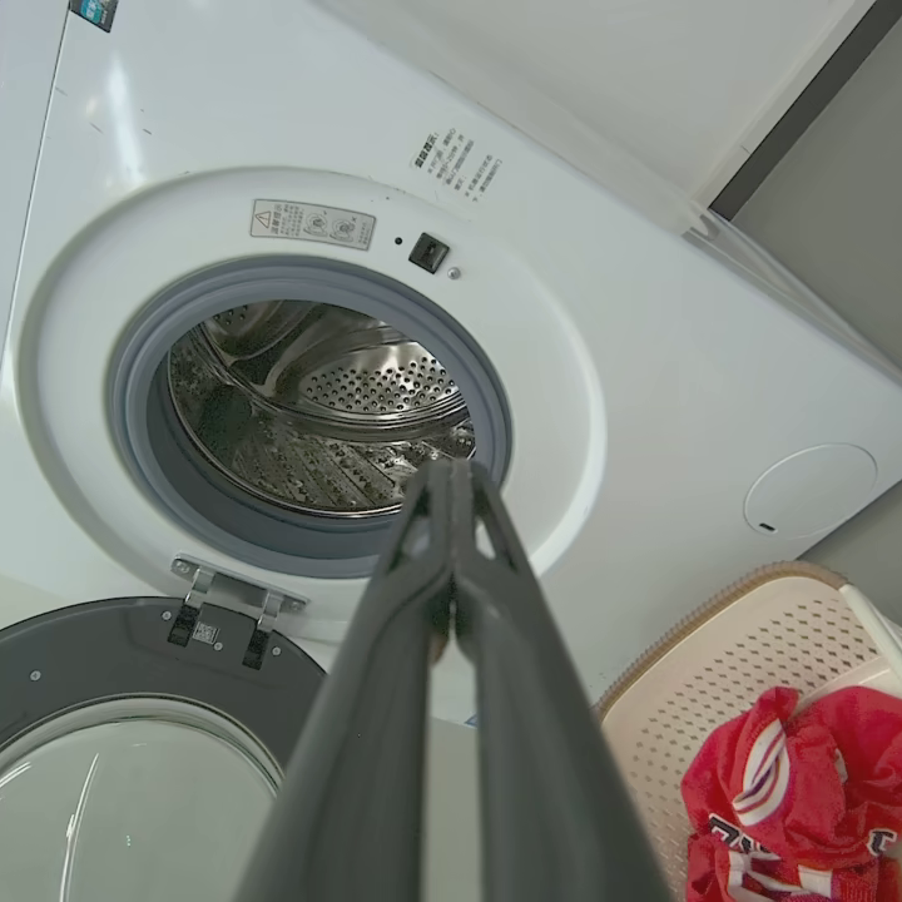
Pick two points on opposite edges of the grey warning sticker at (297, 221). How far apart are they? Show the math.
Real size ≈ 8.3 cm
Edges: (252, 216), (373, 231)
Apparent size = √((373 - 252)² + (231 - 216)²) = 122 px
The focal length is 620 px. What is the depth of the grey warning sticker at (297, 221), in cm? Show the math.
Distance = focal length × real size / apparent size = 620 × 8.3 / 122 = 42.2 cm
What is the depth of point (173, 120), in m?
0.372
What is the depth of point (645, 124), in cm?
90.6
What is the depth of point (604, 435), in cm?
51.1
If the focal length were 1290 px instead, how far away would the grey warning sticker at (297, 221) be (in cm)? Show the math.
Distance = focal length × real size / apparent size = 1290 × 8.3 / 122 = 87.8 cm
